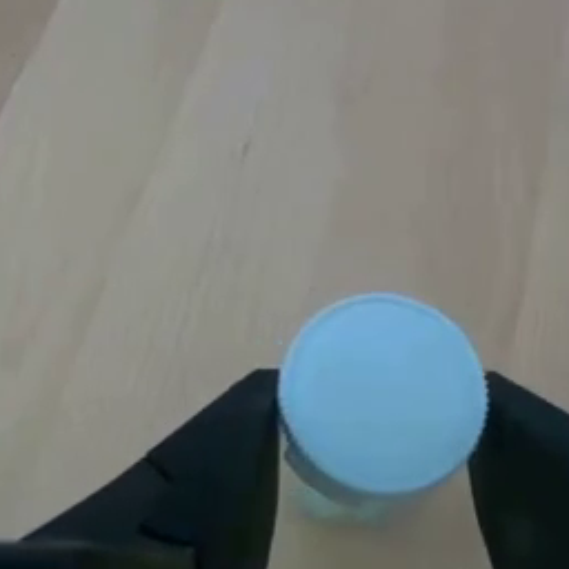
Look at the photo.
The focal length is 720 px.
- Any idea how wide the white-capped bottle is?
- 27 mm, roughly.
